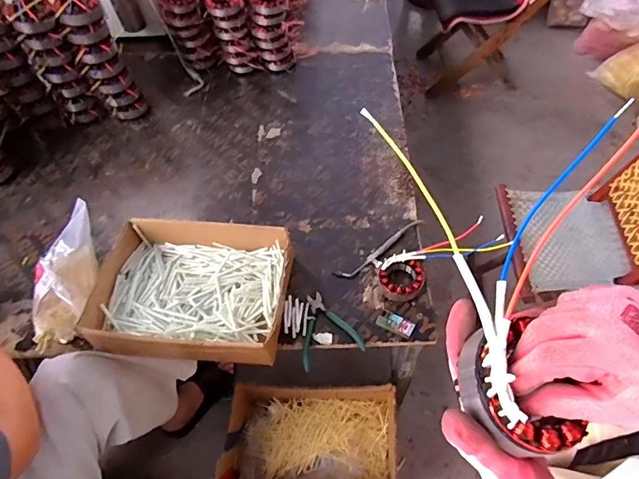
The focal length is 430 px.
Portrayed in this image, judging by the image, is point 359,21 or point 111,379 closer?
point 111,379

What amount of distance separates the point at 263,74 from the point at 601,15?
1.596 meters

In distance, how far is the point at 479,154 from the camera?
1.763m

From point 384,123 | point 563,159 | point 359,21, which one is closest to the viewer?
point 384,123

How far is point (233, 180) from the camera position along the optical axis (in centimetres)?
104.4

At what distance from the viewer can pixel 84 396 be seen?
2.317 ft

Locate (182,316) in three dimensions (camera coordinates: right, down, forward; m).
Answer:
(-0.243, 0.141, 0.798)

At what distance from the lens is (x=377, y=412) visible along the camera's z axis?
1.053 metres

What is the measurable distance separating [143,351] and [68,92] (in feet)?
2.282

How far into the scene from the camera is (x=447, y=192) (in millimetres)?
1761

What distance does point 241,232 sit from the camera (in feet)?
2.807

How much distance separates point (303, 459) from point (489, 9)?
168.6 cm

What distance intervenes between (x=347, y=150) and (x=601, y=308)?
2.772 ft

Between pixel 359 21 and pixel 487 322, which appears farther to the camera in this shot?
pixel 359 21

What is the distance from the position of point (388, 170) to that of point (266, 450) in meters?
0.733

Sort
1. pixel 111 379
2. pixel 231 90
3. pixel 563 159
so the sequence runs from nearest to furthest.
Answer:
pixel 111 379
pixel 231 90
pixel 563 159

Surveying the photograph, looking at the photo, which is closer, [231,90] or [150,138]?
[150,138]

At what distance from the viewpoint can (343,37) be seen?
1.370 m

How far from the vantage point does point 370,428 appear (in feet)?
3.366

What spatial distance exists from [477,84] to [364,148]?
4.032 ft

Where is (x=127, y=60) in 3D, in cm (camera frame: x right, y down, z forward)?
(-53.2, -49.8, 132.2)

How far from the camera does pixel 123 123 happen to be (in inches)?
45.85

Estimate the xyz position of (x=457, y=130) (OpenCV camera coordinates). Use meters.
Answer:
(0.598, -0.469, 1.852)
